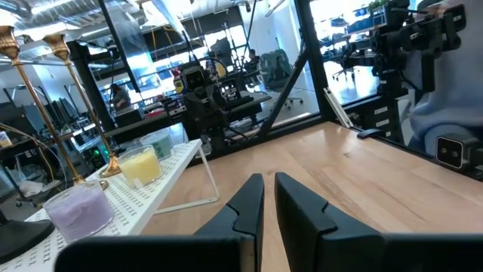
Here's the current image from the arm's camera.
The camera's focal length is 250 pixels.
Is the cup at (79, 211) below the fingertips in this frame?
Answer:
yes
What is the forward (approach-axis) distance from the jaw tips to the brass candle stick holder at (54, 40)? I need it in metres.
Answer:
0.314 m
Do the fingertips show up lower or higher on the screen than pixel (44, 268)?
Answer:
higher
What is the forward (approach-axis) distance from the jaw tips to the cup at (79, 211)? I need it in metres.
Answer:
0.097 m
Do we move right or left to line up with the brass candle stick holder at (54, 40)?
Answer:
left
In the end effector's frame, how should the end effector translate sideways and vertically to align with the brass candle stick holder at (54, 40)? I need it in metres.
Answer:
left by 0.310 m, up by 0.071 m
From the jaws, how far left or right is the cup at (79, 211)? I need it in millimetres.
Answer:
left by 168 mm
